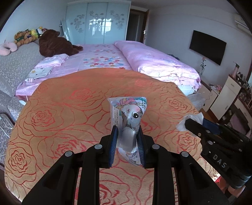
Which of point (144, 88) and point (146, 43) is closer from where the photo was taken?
point (144, 88)

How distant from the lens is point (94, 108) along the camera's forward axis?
0.232 metres

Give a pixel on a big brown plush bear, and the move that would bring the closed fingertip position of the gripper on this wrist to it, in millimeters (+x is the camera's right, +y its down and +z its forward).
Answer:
(53,44), offset (-981, -859, 711)

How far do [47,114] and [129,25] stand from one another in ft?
13.215

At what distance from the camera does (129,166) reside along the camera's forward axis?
143 mm

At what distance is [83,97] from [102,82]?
3.88 inches

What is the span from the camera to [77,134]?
0.171 meters

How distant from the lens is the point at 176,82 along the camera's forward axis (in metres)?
0.789

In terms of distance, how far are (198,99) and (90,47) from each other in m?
2.019

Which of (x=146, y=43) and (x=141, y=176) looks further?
(x=146, y=43)

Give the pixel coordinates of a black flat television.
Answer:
[208,47]

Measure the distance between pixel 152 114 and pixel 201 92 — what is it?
1.691m

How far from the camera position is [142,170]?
0.460 feet

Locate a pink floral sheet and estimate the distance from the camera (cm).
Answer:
[100,59], 93.5 cm

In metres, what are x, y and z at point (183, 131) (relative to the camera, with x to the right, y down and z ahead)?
(0.150, 0.070, 0.215)

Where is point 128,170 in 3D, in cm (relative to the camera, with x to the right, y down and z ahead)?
(0.4, 11.0, 13.8)

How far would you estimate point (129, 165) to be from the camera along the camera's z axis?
145 millimetres

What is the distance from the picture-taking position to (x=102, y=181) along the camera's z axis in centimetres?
11.7

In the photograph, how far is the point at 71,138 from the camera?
16.1 centimetres

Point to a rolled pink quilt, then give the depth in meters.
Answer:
(157,63), 0.712 meters
